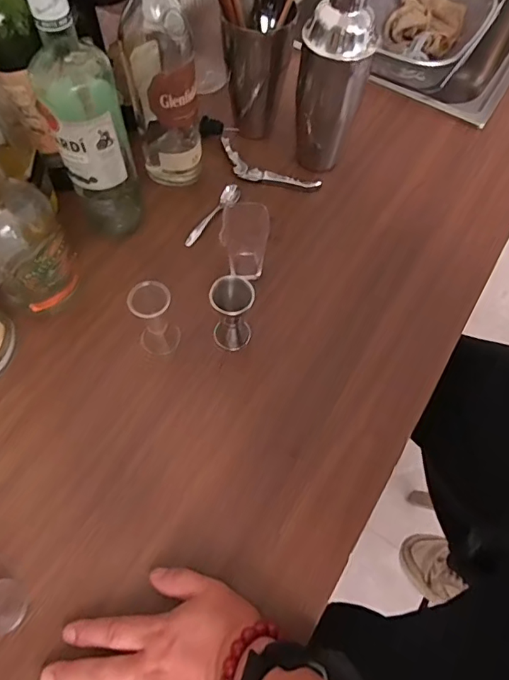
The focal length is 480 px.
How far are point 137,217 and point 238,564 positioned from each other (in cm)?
41.6

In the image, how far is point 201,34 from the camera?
27.15 inches

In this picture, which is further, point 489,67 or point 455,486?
point 489,67

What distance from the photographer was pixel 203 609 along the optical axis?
1.301ft

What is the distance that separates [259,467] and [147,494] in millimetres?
111

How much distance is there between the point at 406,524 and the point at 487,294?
0.75m

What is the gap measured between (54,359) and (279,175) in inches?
14.38

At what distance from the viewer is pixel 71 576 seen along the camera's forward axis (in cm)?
44.3

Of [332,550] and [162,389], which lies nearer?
[332,550]

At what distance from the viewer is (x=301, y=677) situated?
0.33m

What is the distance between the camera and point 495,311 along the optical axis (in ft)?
4.86

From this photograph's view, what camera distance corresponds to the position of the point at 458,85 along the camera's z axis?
0.99m

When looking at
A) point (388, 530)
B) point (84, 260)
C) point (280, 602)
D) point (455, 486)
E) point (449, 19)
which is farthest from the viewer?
point (388, 530)

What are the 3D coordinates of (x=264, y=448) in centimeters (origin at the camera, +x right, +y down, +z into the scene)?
(1.0, 10.8, 49.9)

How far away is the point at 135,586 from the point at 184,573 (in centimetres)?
4.9

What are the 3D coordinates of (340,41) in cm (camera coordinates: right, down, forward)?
(8.9, -31.0, 48.5)

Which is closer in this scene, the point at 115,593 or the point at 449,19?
the point at 115,593

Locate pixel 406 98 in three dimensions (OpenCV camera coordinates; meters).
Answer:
(0.232, -0.371, 0.722)

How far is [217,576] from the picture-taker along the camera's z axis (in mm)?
435

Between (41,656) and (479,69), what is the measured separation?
118.4 cm

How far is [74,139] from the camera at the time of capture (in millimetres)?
461

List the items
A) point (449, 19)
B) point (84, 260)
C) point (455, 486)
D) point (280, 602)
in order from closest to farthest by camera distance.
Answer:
point (280, 602)
point (84, 260)
point (455, 486)
point (449, 19)

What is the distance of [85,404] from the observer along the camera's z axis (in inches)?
20.32
